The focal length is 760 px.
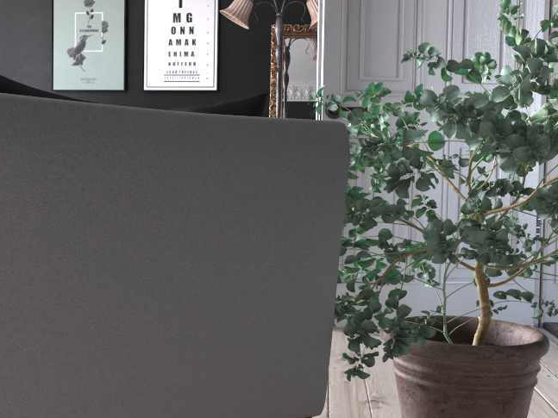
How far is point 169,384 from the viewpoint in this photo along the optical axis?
1122 mm

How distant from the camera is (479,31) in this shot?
3583mm

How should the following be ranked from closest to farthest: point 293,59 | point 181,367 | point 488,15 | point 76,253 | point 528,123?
point 76,253, point 181,367, point 528,123, point 488,15, point 293,59

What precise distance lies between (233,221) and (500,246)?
1.52 ft

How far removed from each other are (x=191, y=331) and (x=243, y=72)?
683 cm

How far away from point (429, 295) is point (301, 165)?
2.44m

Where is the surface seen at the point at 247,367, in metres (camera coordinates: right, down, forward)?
(-0.05, 0.26, 1.24)

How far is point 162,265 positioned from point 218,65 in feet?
22.5

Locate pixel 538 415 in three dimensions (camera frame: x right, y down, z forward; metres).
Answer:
(0.77, 0.61, 2.32)

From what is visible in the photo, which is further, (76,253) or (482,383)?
(482,383)

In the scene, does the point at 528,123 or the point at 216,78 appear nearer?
the point at 528,123

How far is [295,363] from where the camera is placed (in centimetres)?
133

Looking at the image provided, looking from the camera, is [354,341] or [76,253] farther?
[354,341]

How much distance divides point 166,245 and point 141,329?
0.12 metres

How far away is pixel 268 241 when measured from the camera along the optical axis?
1.22 metres

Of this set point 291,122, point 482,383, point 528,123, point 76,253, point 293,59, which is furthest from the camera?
point 293,59

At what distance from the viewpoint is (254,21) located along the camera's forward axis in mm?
7745

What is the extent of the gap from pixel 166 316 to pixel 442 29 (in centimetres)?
277

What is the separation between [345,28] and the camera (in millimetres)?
3443

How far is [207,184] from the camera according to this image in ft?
3.68

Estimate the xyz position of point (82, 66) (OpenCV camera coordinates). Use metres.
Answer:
(-2.04, -1.48, 7.82)

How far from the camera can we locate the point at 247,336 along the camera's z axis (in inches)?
48.0

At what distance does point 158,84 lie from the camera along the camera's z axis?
25.5ft
